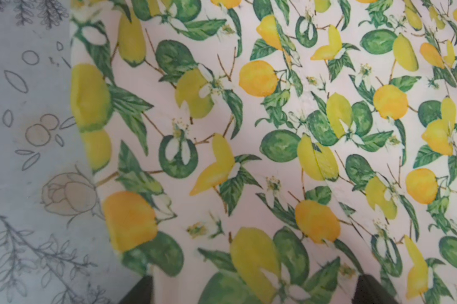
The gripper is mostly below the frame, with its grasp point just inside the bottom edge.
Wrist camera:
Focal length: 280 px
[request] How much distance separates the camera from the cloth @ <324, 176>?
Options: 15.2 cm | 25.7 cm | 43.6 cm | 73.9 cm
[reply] 15.2 cm
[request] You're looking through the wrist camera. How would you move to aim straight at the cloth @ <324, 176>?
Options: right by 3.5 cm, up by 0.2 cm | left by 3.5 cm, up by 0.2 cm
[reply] right by 3.5 cm, up by 0.2 cm
